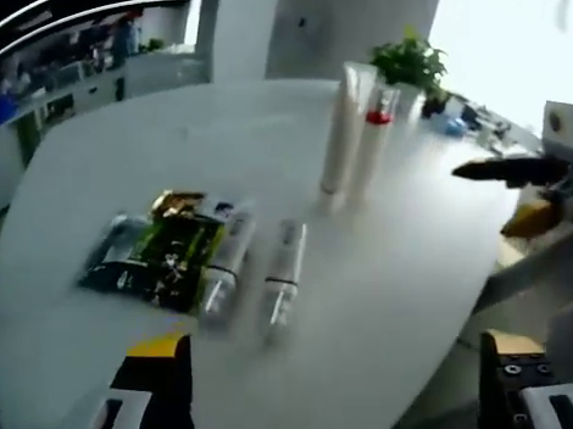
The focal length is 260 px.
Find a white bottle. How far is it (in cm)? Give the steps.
Location: (282, 283)
Edge pixels: (267, 277), (298, 283)
Apparent size = √((298 - 267)² + (283 - 277)²) = 32 px
Physical size ≈ 2.6 cm
Distance from the camera = focal length · physical size / apparent size = 260 · 2.6 / 32 = 21.1 cm
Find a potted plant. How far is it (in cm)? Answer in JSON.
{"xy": [409, 63], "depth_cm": 84.7}
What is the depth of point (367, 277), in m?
0.26
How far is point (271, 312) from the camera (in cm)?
18.8
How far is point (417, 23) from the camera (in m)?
1.75
